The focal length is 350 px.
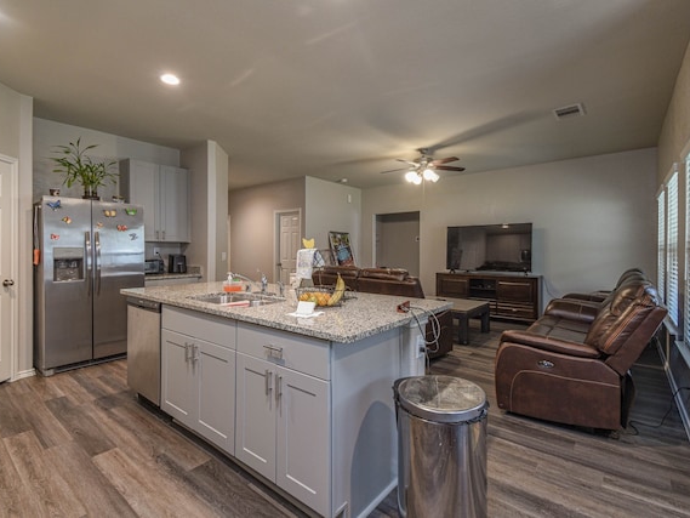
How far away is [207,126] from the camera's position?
421cm

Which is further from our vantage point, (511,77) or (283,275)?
(283,275)

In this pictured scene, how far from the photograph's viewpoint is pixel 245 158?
18.5 feet

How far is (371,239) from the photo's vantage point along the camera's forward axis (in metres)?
8.30

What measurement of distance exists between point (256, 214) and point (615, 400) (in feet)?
22.6

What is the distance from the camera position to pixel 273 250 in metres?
7.39

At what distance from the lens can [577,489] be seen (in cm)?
193

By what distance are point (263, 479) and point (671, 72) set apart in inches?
171

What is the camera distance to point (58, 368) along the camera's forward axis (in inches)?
137

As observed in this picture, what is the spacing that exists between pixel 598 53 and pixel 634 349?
86.0 inches

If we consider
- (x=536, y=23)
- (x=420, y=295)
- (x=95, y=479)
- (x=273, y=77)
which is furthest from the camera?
(x=420, y=295)

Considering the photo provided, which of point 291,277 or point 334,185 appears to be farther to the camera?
point 334,185

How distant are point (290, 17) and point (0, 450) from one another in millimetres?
3272

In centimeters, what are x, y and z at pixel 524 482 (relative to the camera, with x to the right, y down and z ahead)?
(98, 122, 198)

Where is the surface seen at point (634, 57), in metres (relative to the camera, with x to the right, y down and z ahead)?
(2.24, -1.56, 2.85)

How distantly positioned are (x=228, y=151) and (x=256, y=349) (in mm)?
4155

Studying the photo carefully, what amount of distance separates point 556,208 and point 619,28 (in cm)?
399

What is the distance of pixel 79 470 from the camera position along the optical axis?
1945 millimetres

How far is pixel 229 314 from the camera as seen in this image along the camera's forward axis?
1941 millimetres

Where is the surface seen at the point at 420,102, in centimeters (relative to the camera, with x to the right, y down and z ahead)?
(75, -157, 361)

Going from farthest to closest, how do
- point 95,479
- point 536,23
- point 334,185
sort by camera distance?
point 334,185, point 536,23, point 95,479

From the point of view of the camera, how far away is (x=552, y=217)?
20.0 ft
